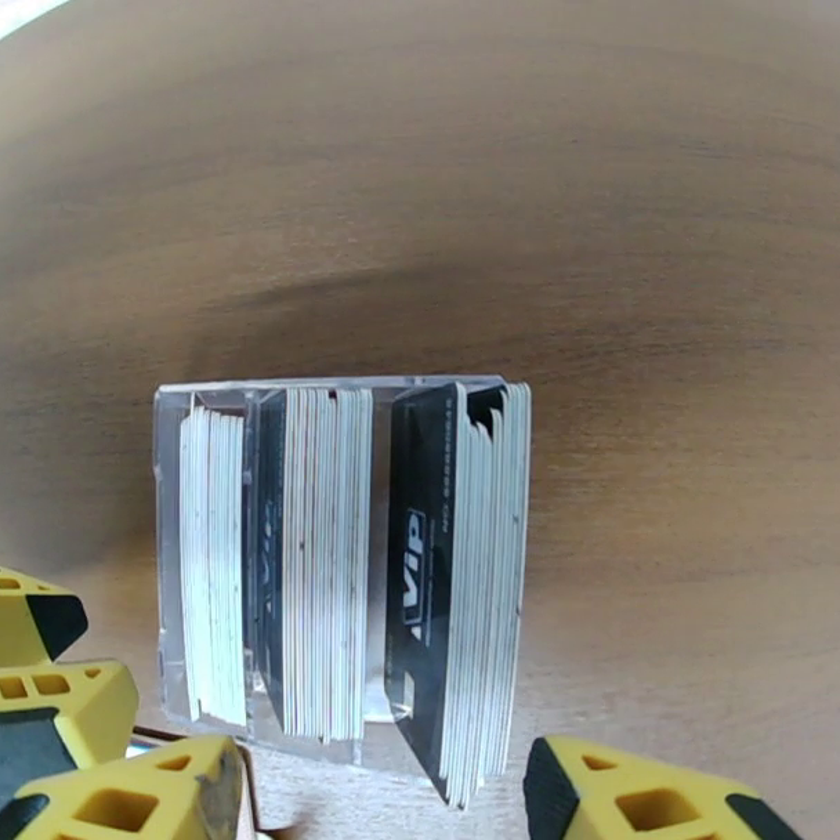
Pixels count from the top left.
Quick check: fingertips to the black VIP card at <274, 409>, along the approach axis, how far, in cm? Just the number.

7.8

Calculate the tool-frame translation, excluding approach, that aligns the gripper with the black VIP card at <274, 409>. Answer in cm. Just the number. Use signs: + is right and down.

-3.6, -2.8

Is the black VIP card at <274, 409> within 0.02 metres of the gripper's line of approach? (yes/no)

no

